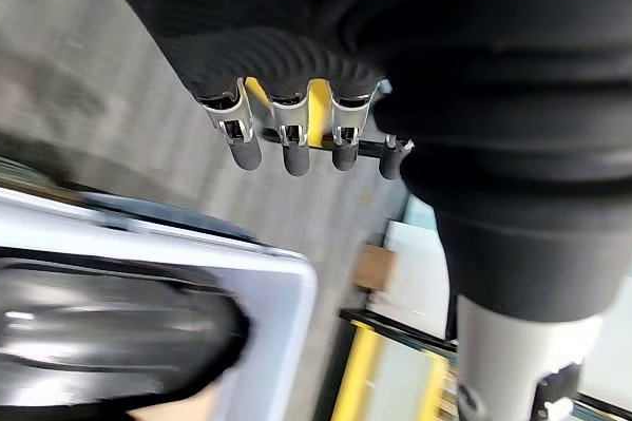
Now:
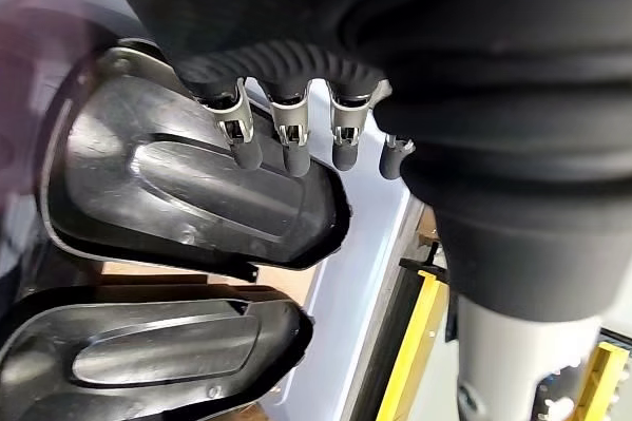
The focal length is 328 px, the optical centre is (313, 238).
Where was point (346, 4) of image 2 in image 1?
on the gripper
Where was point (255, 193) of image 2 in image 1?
[140, 332]
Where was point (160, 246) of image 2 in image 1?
[23, 417]
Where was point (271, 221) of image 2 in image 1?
[160, 352]
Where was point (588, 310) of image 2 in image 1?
on the gripper
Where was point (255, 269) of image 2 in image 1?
out of view
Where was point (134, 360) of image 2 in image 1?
out of view
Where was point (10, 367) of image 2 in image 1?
out of view
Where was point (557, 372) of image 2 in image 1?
on the gripper
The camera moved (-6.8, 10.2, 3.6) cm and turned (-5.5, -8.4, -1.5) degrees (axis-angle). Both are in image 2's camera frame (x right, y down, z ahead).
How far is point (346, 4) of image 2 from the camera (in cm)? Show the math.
Match in image 1: it moves with the camera, so can't triangulate
Depth ≈ 5.5 cm
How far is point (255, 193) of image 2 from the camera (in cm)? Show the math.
Match in image 1: (140, 332)
Lens distortion: small
With the camera's turn undone = (140, 332) rotated by (5.5, 8.4, 1.5) degrees = (199, 290)
Shift in y = 290 − 193 = 97 px
Pixels from centre = 290 − 238 = 52 px
Depth = (focal length × move down − pixels from centre × move ahead) ÷ shift = (328 × 10.2 − 52 × 3.6) ÷ 97 = (3345.6 − 187.2) ÷ 97 = 3158.4 ÷ 97 = 32.6 cm
